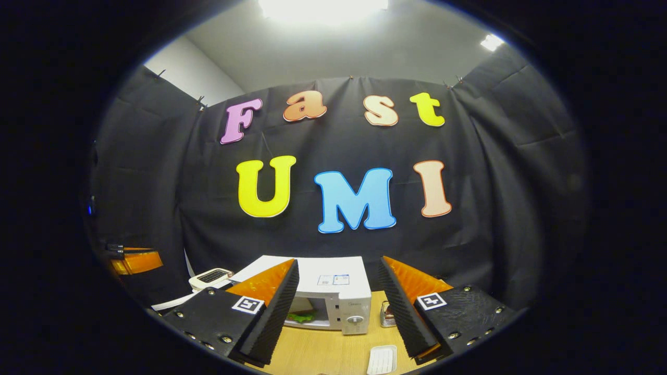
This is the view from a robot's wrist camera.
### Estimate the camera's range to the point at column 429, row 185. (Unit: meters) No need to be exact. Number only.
0.71

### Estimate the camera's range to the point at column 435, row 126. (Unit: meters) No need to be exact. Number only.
0.74

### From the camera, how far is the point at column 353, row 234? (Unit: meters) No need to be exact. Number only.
0.71

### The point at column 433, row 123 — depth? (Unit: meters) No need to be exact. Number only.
0.74

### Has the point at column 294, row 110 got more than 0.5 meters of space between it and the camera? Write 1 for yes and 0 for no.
1

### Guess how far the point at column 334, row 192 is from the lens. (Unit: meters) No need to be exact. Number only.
0.72

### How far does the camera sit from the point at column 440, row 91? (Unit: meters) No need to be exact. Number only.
0.74

